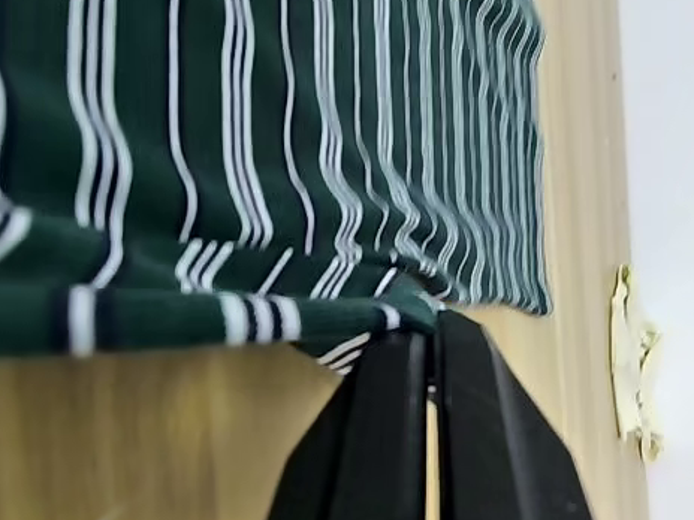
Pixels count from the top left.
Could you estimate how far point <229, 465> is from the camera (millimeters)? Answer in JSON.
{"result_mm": 126}
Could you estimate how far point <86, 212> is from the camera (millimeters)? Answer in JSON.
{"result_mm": 110}
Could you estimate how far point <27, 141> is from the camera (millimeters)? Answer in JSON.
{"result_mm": 103}
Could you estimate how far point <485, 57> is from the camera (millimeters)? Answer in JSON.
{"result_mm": 287}
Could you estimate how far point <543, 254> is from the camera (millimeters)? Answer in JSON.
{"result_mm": 351}
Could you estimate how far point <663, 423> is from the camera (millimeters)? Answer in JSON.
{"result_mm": 609}
